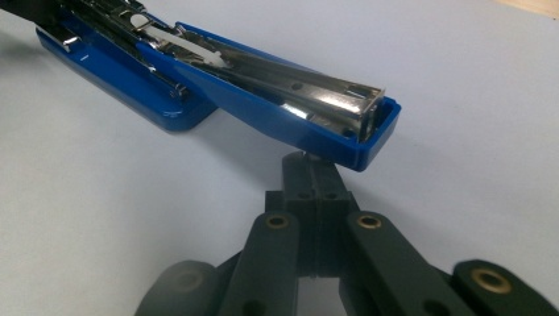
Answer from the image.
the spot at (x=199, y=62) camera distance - 0.118 m
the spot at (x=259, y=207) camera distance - 0.117 m
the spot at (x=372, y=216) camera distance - 0.071 m
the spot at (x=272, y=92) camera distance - 0.083 m
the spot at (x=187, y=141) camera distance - 0.136 m
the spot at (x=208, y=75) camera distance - 0.105 m
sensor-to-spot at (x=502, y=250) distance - 0.108 m
